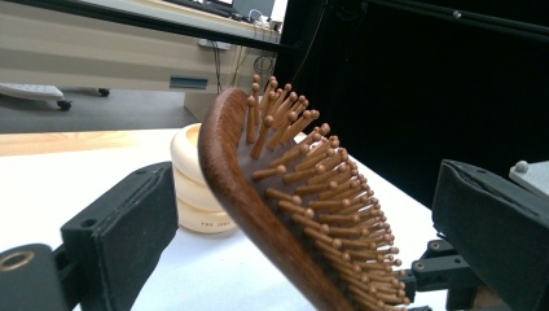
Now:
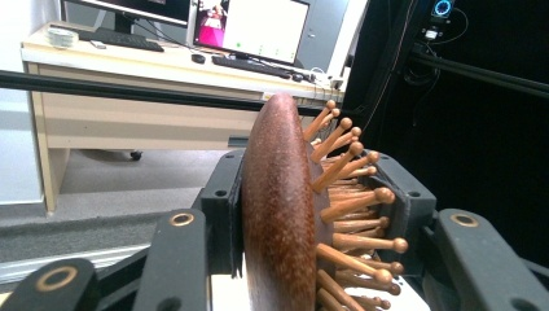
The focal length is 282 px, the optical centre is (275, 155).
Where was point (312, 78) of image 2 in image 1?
[252, 20]
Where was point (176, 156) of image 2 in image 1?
[112, 106]
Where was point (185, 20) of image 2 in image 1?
out of view
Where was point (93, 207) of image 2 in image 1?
hidden
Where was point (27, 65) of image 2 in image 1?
out of view
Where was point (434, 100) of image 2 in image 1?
[362, 35]
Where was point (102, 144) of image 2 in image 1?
[23, 79]
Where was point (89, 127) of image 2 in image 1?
[3, 57]
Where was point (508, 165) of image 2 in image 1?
[419, 85]
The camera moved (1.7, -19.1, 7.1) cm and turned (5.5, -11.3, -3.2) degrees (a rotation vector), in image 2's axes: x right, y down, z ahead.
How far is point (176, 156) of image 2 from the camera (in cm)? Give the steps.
Match in image 1: (112, 106)
Lens distortion: small
With the camera's turn undone = (112, 106) rotated by (-5.5, 11.3, 3.2) degrees = (183, 130)
Disparity in y = 130 - 156 = -26 px
Pixels from centre = 130 - 155 = -25 px
Depth = (focal length × move down - pixels from centre × move ahead) / disparity = (282 × (-19.1) - (-25) × 7.1) / (-26) = (-5386.2 - (-177.5)) / (-26) = -5208.7 / (-26) = 200.3 cm
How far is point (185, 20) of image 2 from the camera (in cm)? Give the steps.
Match in image 1: out of view, so can't triangulate
Estimated depth ≈ 146.9 cm
